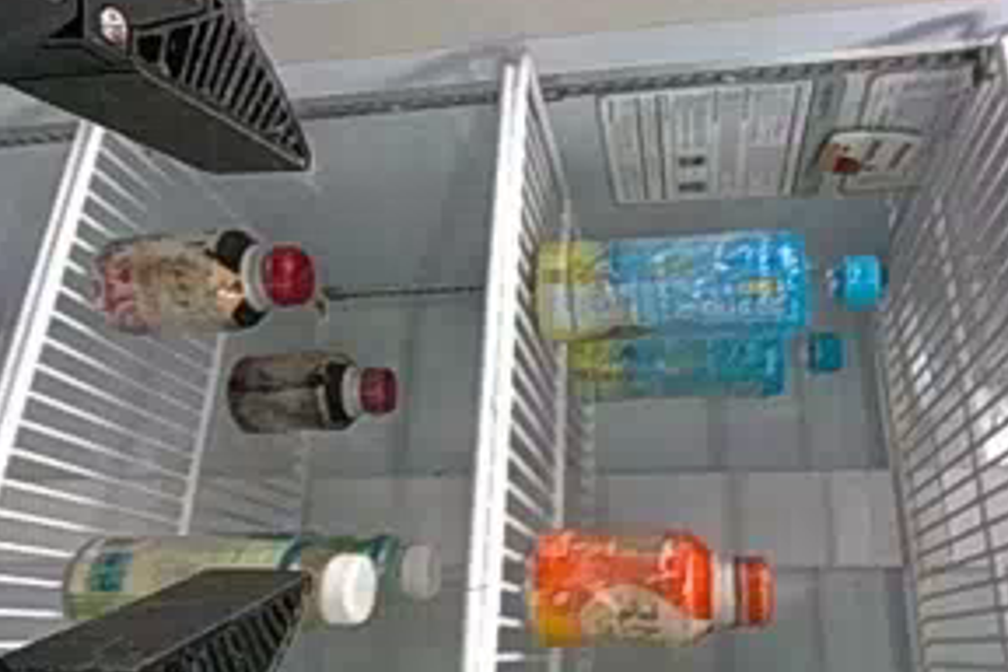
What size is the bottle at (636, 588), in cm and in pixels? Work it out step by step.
Actual size ≈ 12.8 cm
Endpoints: (533, 588), (771, 588)
Apparent size = 771 - 533 = 238 px
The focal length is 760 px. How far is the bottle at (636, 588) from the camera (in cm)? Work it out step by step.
Depth = focal length × actual size / apparent size = 760 × 12.8 / 238 = 40.9 cm
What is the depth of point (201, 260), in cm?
46.2
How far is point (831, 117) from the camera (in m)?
0.522
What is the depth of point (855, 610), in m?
0.657
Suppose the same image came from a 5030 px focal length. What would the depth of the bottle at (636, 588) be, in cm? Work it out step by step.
Depth = focal length × actual size / apparent size = 5030 × 12.8 / 238 = 270.5 cm
